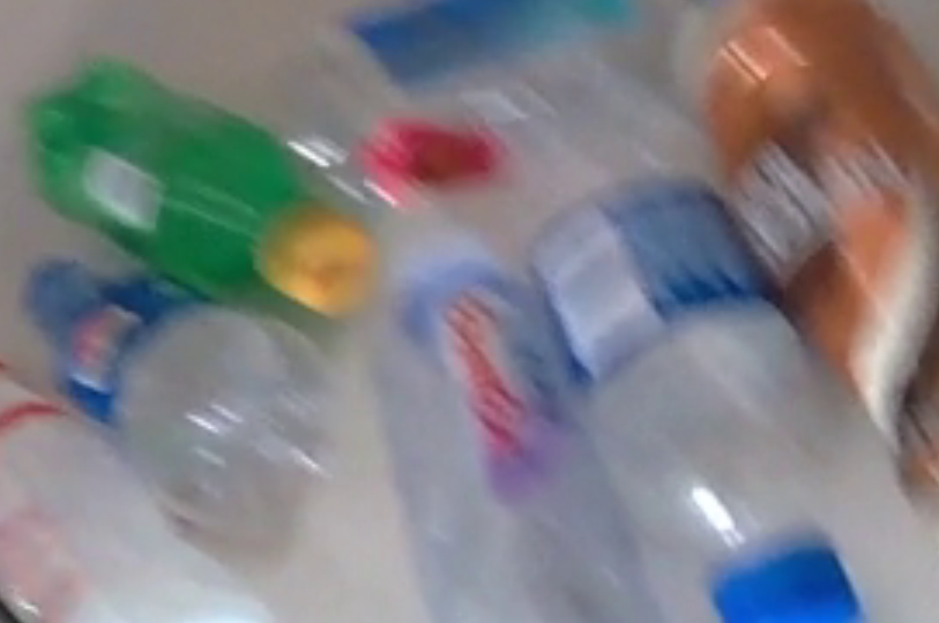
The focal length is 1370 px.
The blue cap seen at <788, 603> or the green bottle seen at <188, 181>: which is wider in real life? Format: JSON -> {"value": "green bottle"}
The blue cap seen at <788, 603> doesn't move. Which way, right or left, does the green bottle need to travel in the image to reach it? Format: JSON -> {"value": "right"}
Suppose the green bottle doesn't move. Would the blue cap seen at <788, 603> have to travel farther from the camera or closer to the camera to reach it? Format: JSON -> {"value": "farther"}
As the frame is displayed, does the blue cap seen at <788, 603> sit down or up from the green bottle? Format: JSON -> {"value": "down"}
